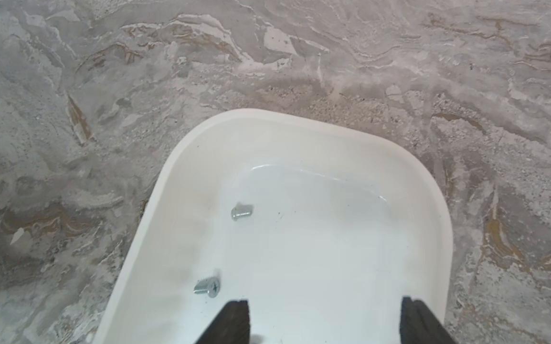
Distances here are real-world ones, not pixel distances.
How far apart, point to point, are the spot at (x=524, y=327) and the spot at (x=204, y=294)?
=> 8.5 inches
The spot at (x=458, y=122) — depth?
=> 9.0 inches
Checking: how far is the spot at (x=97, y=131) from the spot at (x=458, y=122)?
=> 12.0 inches
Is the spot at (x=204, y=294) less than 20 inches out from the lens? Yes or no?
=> yes
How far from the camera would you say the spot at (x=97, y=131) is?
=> 12.2 inches
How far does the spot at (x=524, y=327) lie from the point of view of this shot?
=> 7.6 inches
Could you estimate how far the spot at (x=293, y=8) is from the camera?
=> 11.3 inches
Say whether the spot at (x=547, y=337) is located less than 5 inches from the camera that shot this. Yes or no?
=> no
